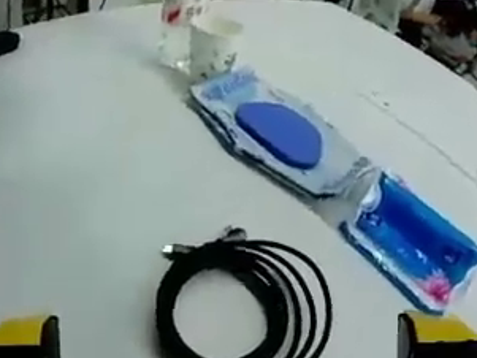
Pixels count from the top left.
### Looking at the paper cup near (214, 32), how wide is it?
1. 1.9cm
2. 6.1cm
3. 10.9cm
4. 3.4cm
2

